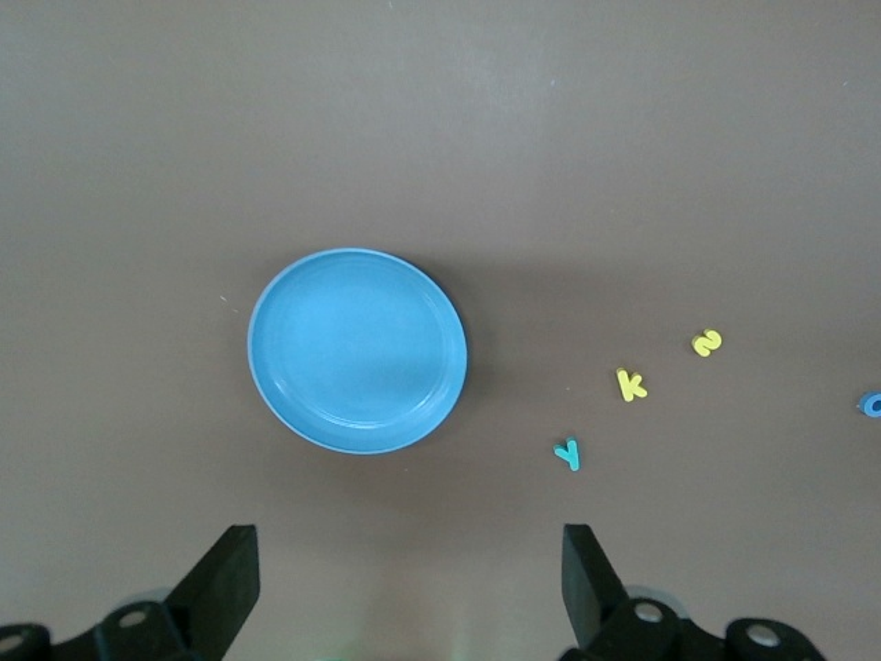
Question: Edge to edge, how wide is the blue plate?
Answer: Approximately 198 mm.

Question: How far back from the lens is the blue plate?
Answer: Approximately 503 mm.

